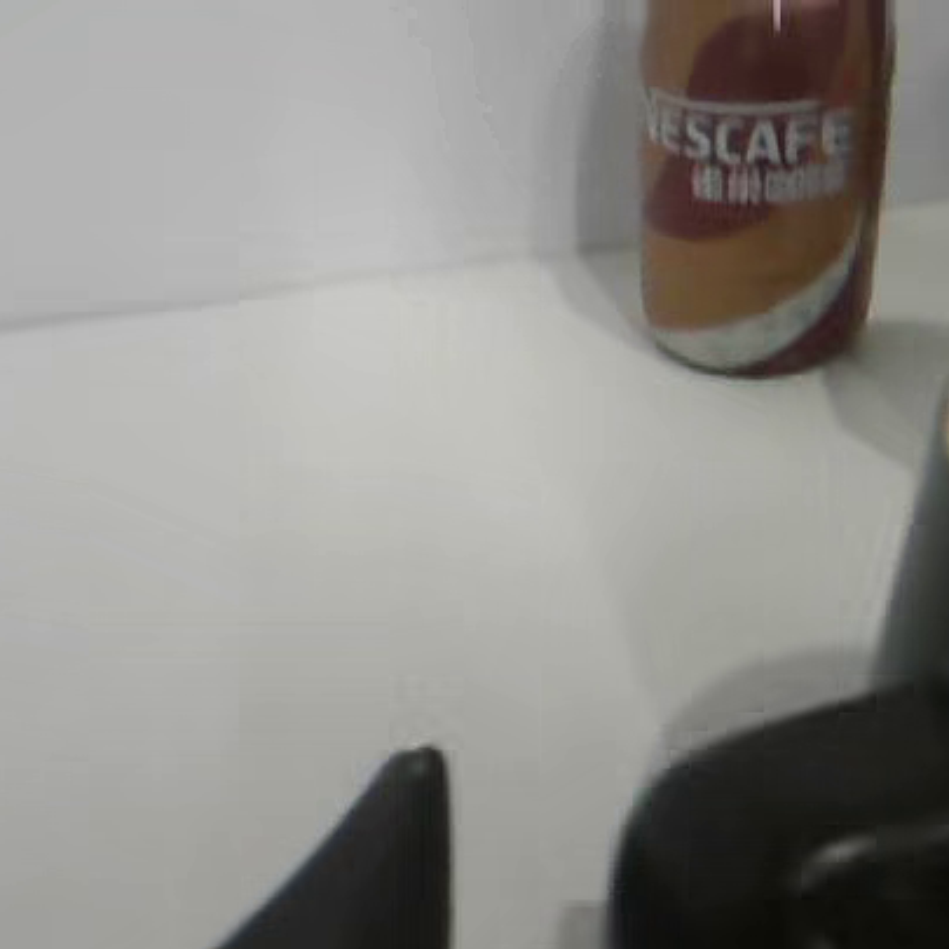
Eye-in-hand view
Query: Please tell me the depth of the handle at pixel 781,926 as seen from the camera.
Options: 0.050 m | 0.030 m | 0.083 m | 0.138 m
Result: 0.083 m
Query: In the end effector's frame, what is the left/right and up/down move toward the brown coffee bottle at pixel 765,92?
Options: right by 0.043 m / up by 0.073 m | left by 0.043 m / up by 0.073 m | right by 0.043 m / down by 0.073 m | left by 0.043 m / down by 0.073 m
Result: right by 0.043 m / up by 0.073 m
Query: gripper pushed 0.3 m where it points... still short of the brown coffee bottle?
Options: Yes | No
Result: No
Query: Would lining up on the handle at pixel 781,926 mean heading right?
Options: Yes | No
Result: Yes
